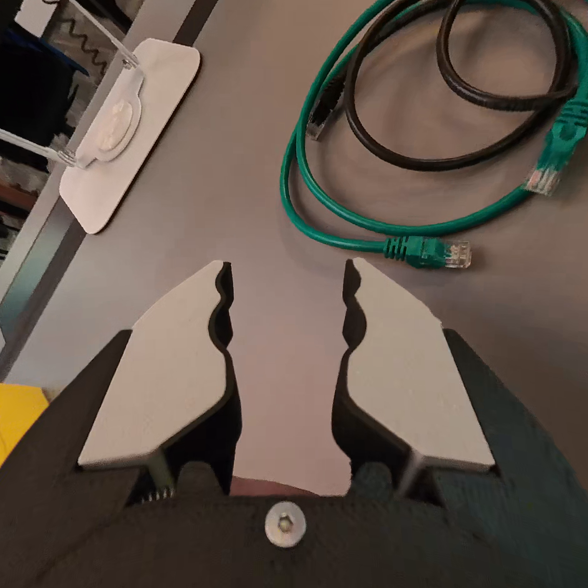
The surface at (348, 204) and the surface at (107, 113): which of them is farther from the lens?

the surface at (107, 113)

The surface at (54, 61) and the surface at (147, 457): which of them is farther from the lens?

the surface at (54, 61)

The surface at (68, 7) and the surface at (418, 226): which of them is farther from the lens?

the surface at (68, 7)

Camera-to-surface at (198, 146) range?

306 mm

How far are the surface at (107, 113) and the surface at (198, 146) from each other?

191 mm

